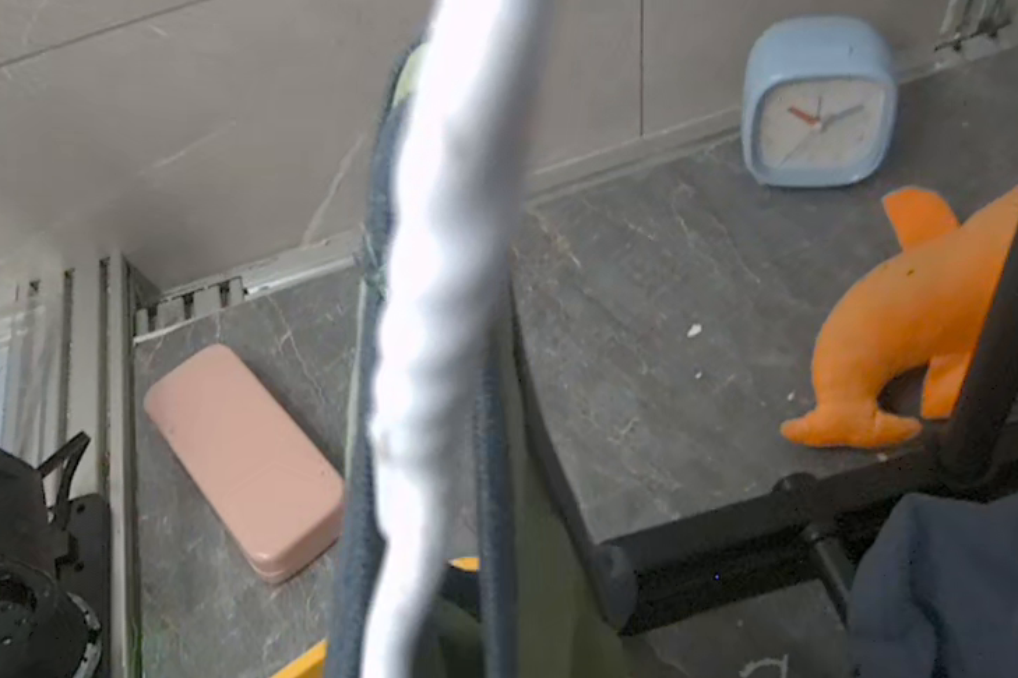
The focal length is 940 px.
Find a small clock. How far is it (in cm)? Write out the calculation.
Position in the image: (821, 94)
Endpoints: (743, 101), (895, 101)
Apparent size = 895 - 743 = 152 px
Actual size ~ 9.2 cm
Distance = focal length * actual size / apparent size = 940 * 9.2 / 152 = 56.9 cm
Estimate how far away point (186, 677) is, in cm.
52.3
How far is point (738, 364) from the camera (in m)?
0.572
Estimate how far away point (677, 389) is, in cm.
57.0
